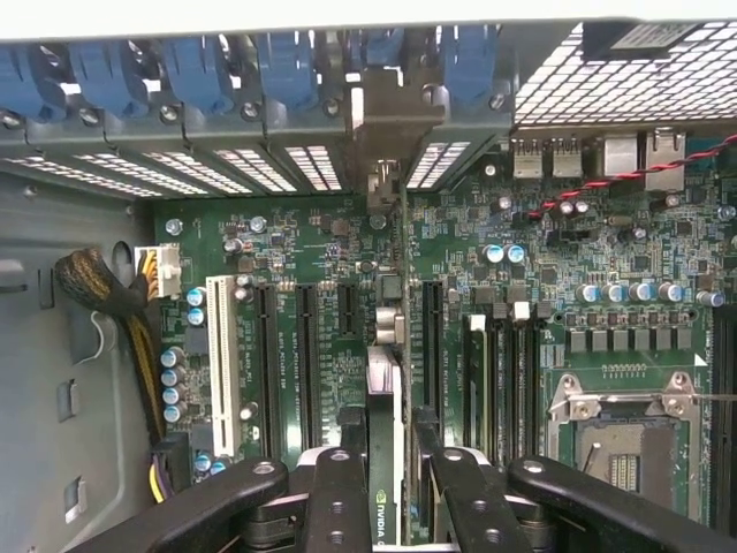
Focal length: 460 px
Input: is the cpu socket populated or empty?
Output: Empty, no CPU in it
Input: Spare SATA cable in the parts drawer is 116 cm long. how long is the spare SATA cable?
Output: The spare SATA cable is 116 cm long.
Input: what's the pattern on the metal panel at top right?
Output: Grid of small ventilation holes
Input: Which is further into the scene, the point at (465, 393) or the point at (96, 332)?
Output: That's the point at (465, 393).
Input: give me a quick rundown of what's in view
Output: Looking into an open computer case with a green motherboard, expansion slots and a row of blue clips along the top. Black gripper fingers come in from the bottom around a card marked NVIDIA. There's a CPU socket on the right and a bundle of power wiring on the left.
